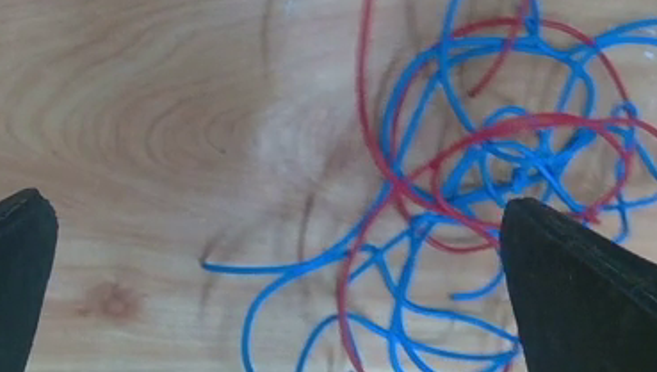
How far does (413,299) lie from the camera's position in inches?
9.82

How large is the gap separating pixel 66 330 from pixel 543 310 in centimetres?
13.8

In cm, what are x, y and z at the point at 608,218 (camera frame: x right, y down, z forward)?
(9.4, 1.0, 26.6)

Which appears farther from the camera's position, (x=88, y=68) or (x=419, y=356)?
(x=419, y=356)

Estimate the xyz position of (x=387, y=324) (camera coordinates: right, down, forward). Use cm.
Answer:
(1.8, 4.3, 24.9)

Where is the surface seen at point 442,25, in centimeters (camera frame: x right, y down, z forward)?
(3.3, -4.7, 22.5)

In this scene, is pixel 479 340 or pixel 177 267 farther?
pixel 479 340

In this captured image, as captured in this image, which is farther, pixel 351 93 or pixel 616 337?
pixel 351 93

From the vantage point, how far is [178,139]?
0.209 m

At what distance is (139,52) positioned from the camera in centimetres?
19.8

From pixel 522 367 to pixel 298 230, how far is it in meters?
0.098

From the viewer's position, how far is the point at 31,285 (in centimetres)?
13.6

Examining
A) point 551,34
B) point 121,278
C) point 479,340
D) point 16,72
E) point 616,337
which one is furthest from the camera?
point 479,340

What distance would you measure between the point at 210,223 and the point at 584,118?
0.397 feet

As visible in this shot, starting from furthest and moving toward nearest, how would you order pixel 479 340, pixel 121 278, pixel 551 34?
pixel 479 340, pixel 551 34, pixel 121 278

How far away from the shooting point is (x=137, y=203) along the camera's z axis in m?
0.210

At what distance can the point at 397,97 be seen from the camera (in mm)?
222

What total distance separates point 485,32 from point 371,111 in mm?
43

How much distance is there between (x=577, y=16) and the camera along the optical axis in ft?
0.788

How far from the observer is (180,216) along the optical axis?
215 millimetres

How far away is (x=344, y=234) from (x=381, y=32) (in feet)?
0.200

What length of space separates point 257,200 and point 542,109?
9.5 centimetres

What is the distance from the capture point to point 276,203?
22.4 cm
